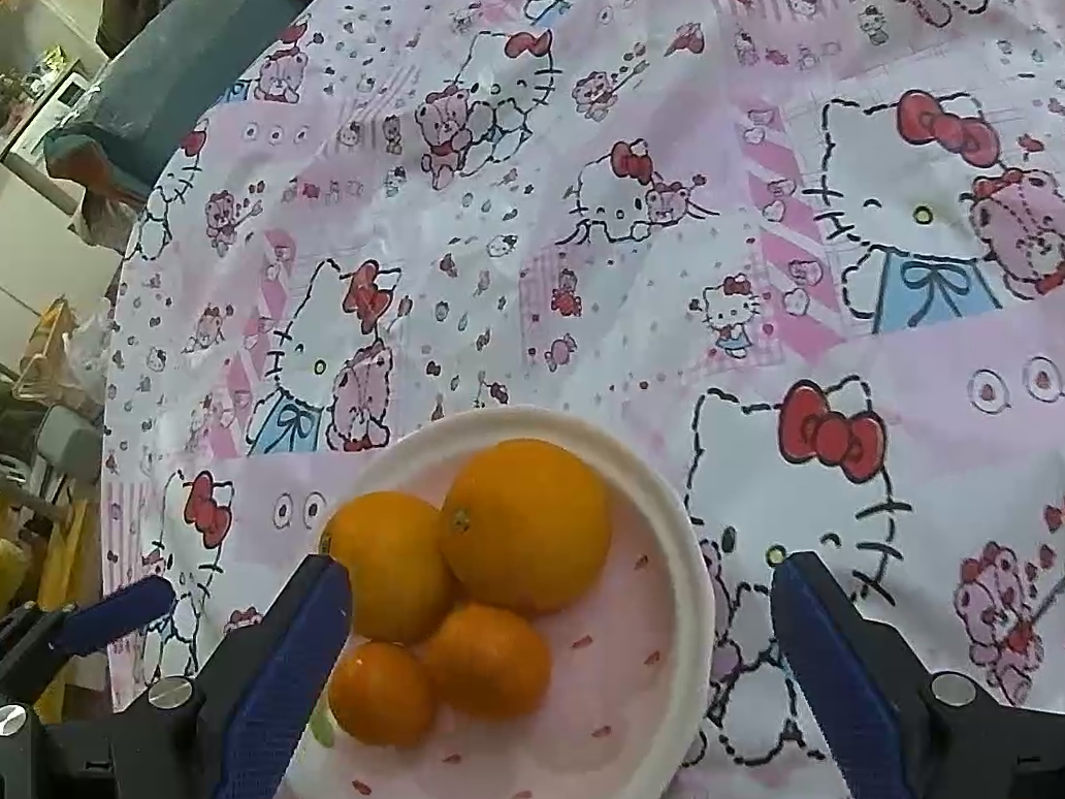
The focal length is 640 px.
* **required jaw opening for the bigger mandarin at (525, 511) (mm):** 60
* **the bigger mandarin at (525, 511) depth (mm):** 210
